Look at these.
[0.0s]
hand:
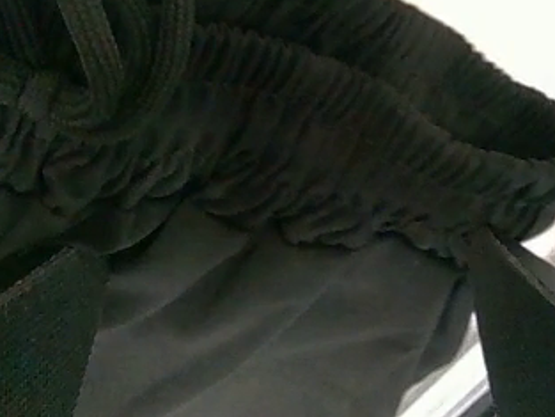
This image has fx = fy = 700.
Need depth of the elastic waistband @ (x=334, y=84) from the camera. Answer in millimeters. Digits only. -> 124
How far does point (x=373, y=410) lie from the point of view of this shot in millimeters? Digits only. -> 212
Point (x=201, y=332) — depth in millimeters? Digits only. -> 157
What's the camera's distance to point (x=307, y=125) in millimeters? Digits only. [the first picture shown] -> 127
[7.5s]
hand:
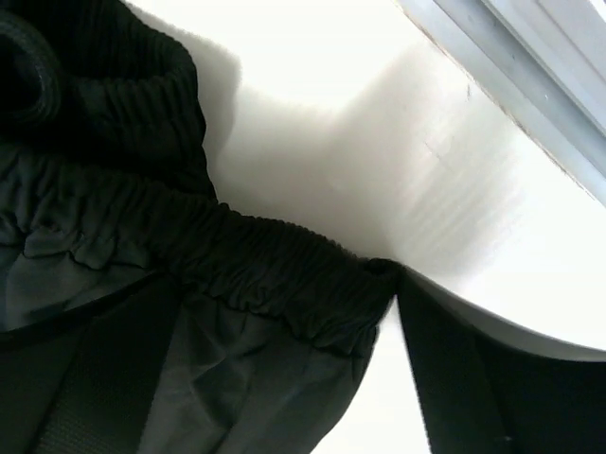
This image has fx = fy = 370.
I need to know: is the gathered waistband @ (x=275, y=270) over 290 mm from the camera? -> no
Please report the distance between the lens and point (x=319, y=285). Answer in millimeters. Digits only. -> 135
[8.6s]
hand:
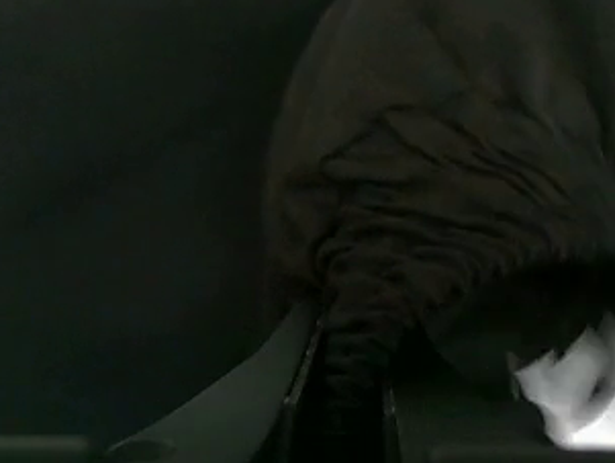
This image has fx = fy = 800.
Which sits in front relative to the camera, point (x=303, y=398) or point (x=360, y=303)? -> point (x=303, y=398)
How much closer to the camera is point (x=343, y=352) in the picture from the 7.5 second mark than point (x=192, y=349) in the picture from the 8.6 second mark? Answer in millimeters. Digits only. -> 110
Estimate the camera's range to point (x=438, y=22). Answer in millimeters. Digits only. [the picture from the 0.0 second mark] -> 129
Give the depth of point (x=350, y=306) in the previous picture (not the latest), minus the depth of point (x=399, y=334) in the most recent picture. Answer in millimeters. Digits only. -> 21
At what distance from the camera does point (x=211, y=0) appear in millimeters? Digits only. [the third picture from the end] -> 116
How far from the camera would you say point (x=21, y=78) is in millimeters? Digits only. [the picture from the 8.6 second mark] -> 248
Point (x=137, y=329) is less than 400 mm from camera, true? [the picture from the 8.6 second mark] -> yes
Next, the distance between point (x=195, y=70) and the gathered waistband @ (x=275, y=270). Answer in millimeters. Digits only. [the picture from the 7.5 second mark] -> 70
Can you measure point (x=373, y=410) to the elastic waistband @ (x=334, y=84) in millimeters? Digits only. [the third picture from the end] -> 123
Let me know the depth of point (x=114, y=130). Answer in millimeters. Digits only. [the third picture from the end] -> 115
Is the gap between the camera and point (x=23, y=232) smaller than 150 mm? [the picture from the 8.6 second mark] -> no
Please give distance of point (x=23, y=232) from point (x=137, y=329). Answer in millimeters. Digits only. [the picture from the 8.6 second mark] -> 45
